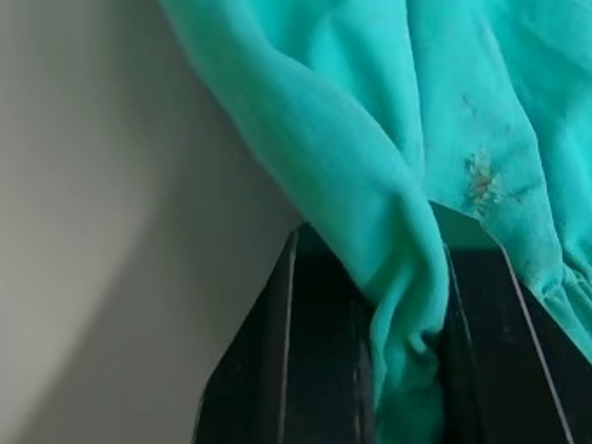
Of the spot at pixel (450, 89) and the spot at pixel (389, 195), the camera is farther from the spot at pixel (450, 89).
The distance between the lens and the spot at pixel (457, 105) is 10.5 centimetres.
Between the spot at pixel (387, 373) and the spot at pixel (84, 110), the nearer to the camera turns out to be the spot at pixel (387, 373).
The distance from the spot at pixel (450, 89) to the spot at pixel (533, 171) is 2.0 centimetres.
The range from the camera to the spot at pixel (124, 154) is 9.8 centimetres.
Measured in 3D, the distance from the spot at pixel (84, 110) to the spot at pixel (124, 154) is 0.8 centimetres.
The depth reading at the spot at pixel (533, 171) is 10.9 centimetres.
